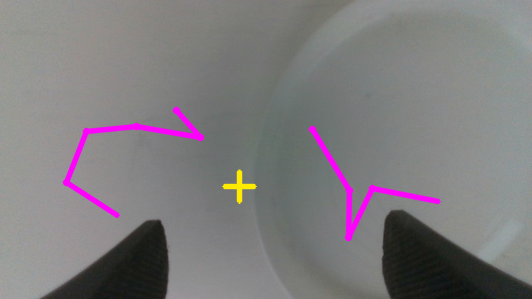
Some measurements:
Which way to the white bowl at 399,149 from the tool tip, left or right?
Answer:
Right.
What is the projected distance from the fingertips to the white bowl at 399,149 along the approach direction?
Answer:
Approximately 8 cm.
